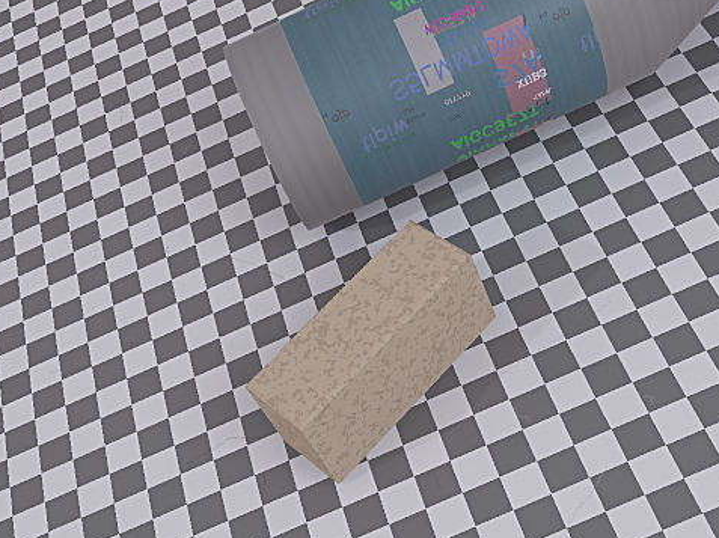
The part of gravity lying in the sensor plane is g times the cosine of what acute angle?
48°

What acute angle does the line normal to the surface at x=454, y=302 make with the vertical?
90°

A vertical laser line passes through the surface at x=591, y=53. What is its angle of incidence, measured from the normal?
81°

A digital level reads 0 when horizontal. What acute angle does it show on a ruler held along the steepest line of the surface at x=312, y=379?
0°

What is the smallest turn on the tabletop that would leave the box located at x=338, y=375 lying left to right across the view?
44°

